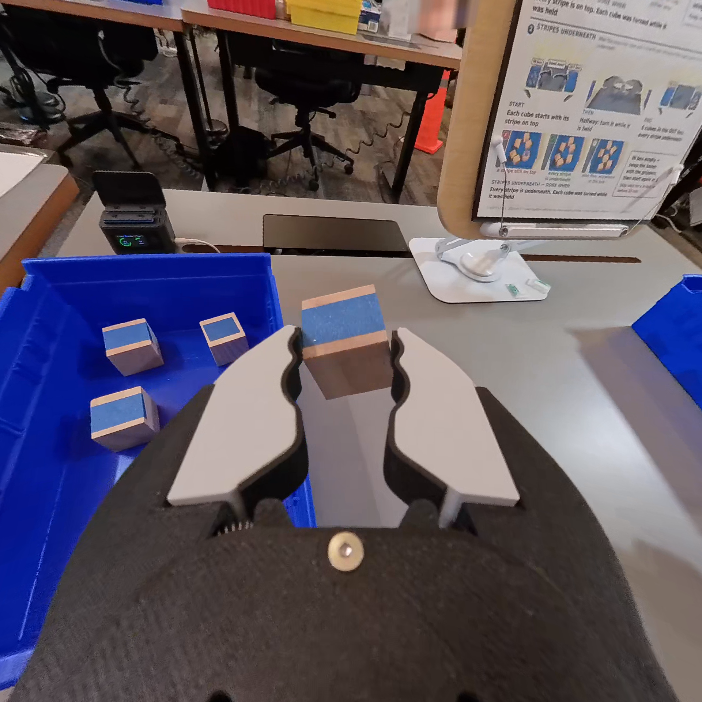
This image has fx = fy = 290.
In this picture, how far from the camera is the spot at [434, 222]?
60.7 cm.
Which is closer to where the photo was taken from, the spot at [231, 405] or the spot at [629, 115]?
The spot at [231, 405].
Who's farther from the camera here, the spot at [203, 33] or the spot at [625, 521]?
The spot at [203, 33].
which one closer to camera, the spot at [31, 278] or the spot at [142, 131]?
The spot at [31, 278].
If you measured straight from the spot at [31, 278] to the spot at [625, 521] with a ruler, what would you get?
62.5 cm.
